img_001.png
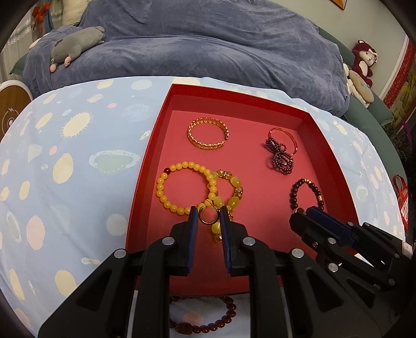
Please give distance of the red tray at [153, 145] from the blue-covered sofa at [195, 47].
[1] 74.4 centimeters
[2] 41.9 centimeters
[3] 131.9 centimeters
1
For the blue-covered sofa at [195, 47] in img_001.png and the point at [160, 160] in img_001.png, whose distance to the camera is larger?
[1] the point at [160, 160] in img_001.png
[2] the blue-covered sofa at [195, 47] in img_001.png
2
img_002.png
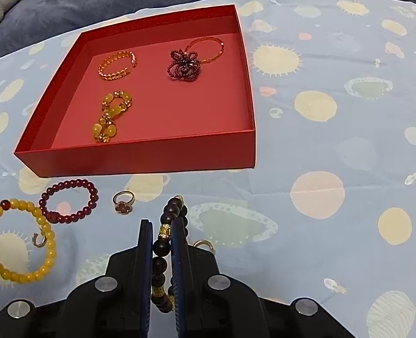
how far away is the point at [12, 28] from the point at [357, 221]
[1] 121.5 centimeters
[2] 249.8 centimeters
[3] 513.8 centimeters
1
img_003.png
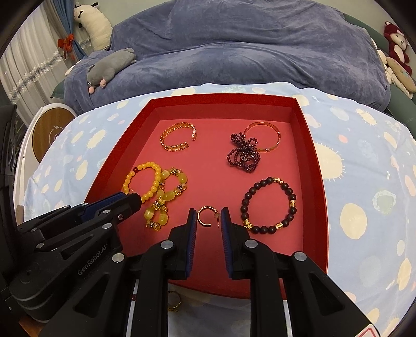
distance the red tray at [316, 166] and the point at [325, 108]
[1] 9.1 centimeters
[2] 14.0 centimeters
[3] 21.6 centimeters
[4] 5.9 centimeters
3
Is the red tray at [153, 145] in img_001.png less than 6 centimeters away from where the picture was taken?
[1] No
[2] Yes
1
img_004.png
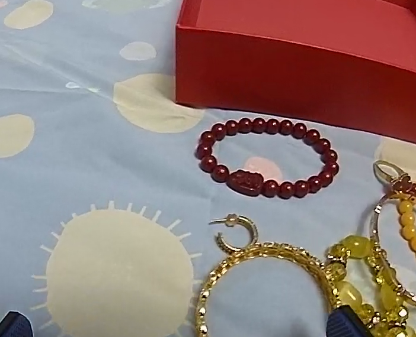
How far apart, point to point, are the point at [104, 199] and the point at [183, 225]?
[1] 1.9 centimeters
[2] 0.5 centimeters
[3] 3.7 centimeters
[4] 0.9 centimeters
3
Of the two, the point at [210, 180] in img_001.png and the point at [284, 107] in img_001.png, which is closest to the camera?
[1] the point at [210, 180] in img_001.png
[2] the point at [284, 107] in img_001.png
1
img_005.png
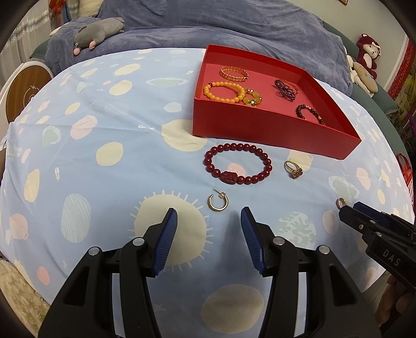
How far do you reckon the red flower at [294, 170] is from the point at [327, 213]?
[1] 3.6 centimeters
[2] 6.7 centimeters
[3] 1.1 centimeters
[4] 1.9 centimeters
2
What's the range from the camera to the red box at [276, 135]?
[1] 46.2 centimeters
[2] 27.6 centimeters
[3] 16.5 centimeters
3
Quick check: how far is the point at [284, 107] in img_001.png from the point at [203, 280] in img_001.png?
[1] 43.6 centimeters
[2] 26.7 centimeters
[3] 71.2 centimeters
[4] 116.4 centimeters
2
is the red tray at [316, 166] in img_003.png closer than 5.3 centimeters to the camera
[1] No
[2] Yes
1
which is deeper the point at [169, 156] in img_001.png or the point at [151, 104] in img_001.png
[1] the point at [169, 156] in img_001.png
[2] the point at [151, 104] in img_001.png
2
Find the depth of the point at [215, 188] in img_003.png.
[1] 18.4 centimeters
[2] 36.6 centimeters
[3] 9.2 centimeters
1
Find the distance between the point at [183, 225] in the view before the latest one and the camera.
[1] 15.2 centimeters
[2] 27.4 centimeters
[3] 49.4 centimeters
1
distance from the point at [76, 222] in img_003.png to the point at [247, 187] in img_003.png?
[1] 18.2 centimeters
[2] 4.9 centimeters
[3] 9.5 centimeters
1
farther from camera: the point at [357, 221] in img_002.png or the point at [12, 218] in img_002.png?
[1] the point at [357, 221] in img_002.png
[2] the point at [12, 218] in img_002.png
2
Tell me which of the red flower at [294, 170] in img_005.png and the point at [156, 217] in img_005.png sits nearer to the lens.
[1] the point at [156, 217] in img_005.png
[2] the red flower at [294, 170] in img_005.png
1
